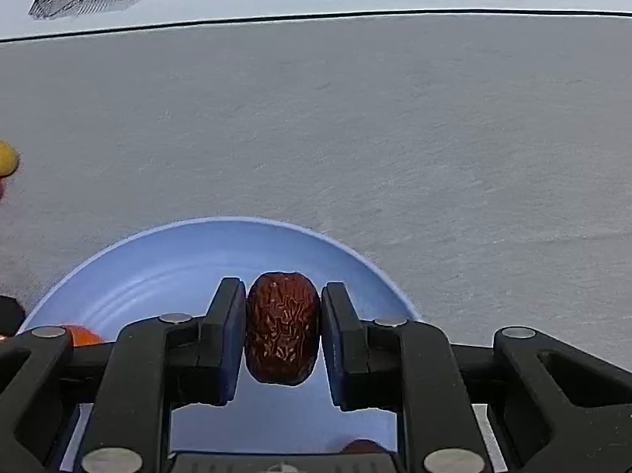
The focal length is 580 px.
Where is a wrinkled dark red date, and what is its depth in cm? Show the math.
Position in the image: (283, 322)
Edges: (281, 384), (283, 273)
Apparent size = sqrt((283 - 281)^2 + (384 - 273)^2) = 111 px
Real size ≈ 2.7 cm
Depth = focal length * real size / apparent size = 580 * 2.7 / 111 = 14.1 cm
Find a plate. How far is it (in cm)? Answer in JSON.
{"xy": [151, 260], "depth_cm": 28.3}
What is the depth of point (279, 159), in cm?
34.4
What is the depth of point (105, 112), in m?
0.391
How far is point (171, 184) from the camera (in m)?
0.339
